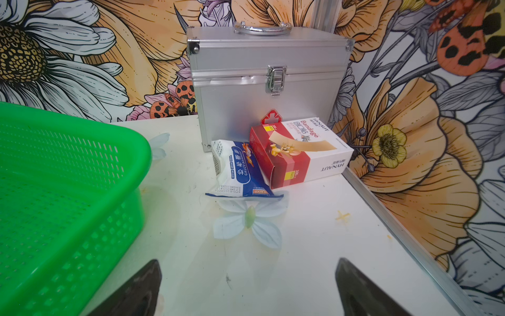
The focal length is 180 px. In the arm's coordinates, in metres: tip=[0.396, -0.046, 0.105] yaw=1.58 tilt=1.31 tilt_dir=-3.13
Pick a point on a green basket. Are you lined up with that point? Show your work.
Green basket: at (74, 165)
Where the gripper would land, going straight down: (247, 313)
Gap right in the image ≈ -0.228 m
Gap up in the image ≈ 0.132 m
Image right, in the arm's axes = (cos(yaw), sin(yaw)) = (cos(1.58), sin(1.58)) = (-0.009, 1.000)
Image up, in the arm's axes = (-sin(yaw), cos(yaw)) = (-1.000, -0.009)
Move = gap right × image right + gap up × image up = -0.228 × (-0.009, 1.000) + 0.132 × (-1.000, -0.009) = (-0.130, -0.229) m
New position = tip + move = (0.396, -0.046) + (-0.130, -0.229) = (0.266, -0.275) m
Length of the move = √((-0.130)² + (-0.229)²) = 0.263 m
Lined up (within 0.02 m)? 0.263 ≥ 0.02, so no
